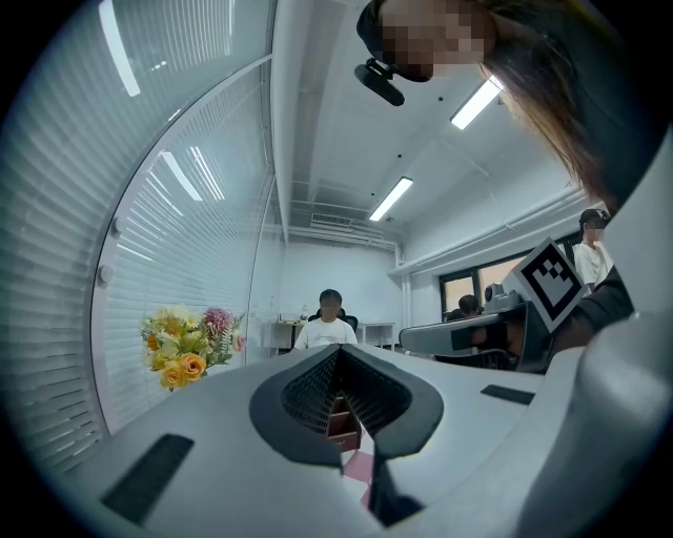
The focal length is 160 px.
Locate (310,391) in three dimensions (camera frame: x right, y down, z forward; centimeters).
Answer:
(-1.3, 6.1, 6.7)

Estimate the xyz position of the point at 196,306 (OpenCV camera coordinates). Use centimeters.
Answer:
(-54.1, 14.4, 48.1)

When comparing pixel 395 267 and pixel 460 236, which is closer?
pixel 460 236

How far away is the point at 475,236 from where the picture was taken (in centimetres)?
196.2

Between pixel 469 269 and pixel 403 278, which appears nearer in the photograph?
pixel 469 269

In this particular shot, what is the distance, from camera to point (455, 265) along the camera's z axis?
276.1cm

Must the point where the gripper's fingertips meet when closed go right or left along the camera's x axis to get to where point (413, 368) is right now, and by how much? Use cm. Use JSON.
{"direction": "right", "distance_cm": 2.9}

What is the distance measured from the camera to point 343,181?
2.769 m

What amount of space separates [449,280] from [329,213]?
122.95 inches

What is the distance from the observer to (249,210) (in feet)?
3.246

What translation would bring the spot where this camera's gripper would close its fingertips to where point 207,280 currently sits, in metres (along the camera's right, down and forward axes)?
(-0.562, -0.005, 0.457)

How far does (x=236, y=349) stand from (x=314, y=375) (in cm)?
34.3

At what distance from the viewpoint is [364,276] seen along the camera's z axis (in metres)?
3.841

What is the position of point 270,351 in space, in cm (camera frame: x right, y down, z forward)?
(-104.1, 129.6, 221.0)

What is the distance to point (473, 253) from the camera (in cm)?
226.1

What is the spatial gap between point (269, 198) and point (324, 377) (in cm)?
162.2

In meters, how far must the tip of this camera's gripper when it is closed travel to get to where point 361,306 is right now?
3.674

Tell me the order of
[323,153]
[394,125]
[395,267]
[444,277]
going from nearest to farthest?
[394,125], [323,153], [444,277], [395,267]

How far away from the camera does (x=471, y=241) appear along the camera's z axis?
2.041m

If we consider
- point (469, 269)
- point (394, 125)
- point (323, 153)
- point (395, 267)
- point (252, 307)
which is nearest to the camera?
point (252, 307)

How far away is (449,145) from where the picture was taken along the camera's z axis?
5.417ft

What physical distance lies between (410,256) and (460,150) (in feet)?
8.131

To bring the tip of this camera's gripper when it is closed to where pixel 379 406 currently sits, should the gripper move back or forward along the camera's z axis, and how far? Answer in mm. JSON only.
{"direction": "back", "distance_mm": 48}

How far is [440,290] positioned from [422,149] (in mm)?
2932

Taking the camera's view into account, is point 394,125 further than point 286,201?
No

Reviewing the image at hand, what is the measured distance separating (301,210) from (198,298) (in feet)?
10.901

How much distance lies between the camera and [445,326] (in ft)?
0.373
